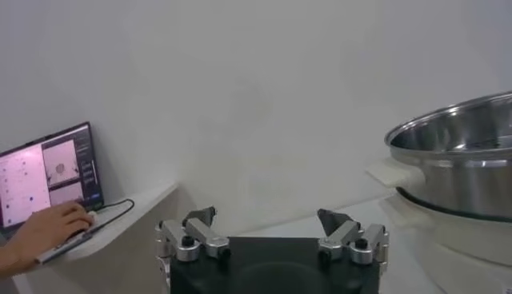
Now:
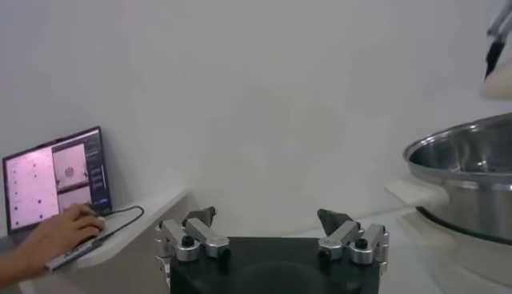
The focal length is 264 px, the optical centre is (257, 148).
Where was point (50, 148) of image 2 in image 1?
[39, 146]
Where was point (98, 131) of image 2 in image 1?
[88, 126]
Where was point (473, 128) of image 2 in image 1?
[452, 112]
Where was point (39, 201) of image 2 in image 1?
[31, 198]
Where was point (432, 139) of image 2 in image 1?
[413, 124]
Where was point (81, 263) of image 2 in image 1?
[71, 255]
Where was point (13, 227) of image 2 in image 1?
[5, 225]
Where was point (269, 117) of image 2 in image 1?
[257, 108]
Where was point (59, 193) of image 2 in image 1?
[51, 190]
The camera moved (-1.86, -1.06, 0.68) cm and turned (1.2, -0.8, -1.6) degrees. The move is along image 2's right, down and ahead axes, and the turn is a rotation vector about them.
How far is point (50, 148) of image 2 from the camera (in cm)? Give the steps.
Match in image 1: (39, 146)
Lens distortion: small
With the camera's turn undone = (39, 146) rotated by (-1.2, 0.8, 1.6) degrees = (45, 146)
Shift in x = 45 - 50 = -5 px, too small to triangulate
Depth ~ 80.5 cm
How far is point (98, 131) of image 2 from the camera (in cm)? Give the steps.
Match in image 1: (88, 126)
Lens distortion: small
With the camera's turn undone = (88, 126) rotated by (-1.2, 0.8, 1.6) degrees = (94, 127)
Shift in x = 94 - 98 = -4 px, too small to triangulate
Depth ~ 77.7 cm
